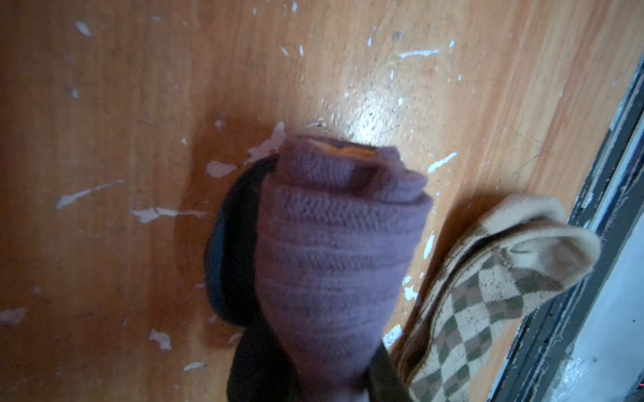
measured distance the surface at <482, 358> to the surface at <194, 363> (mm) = 192
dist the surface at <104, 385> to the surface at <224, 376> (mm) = 45
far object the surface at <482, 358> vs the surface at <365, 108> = surface at <482, 358>
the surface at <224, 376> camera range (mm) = 109
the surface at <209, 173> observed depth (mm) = 84
